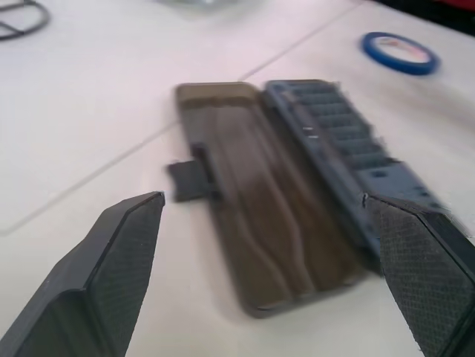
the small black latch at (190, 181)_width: 2 cm
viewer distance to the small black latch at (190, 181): 20 cm
